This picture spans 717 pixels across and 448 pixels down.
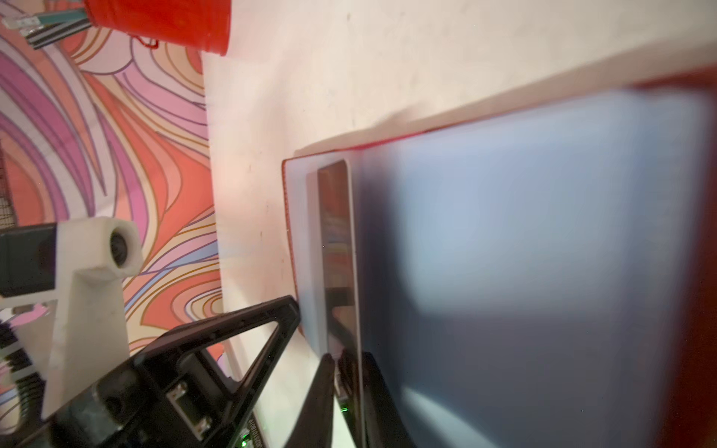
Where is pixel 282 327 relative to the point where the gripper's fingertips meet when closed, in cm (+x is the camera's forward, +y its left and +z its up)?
(5.9, 4.0, -0.9)

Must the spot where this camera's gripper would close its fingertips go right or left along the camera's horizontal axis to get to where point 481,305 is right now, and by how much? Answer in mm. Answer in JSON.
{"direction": "right", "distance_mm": 34}

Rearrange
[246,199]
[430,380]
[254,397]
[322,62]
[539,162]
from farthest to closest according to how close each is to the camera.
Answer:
[246,199], [254,397], [322,62], [430,380], [539,162]

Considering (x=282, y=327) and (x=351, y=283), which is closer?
(x=351, y=283)

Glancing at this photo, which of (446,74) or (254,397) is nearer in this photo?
(446,74)

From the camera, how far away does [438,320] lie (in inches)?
3.01

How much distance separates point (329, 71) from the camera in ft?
0.369

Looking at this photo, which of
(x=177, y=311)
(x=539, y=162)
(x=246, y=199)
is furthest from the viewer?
(x=177, y=311)

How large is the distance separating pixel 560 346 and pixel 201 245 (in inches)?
23.85

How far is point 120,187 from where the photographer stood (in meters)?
0.466

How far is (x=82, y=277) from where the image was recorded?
12.5 cm

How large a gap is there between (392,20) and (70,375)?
0.627 ft

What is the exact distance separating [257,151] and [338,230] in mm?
165

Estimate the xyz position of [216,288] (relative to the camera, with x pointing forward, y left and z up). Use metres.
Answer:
(0.563, 0.291, -0.136)

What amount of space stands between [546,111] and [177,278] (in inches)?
24.70

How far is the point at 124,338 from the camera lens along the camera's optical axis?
15.0 cm

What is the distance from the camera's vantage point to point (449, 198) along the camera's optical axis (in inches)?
2.56

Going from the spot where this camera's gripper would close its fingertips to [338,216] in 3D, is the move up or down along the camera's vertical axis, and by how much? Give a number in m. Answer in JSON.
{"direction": "up", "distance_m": 0.053}

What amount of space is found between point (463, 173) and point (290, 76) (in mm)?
127

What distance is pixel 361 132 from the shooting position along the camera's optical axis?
0.321 ft

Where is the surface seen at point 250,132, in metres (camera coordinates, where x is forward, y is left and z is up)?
(0.238, 0.091, 0.081)

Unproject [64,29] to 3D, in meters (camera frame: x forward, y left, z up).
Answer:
(0.230, 0.260, 0.167)

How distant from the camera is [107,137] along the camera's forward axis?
1.476 feet

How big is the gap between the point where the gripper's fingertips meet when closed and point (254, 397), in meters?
0.079

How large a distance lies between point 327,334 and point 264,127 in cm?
15.5

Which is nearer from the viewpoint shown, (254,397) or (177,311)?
(254,397)

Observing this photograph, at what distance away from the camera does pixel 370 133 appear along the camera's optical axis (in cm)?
9.4
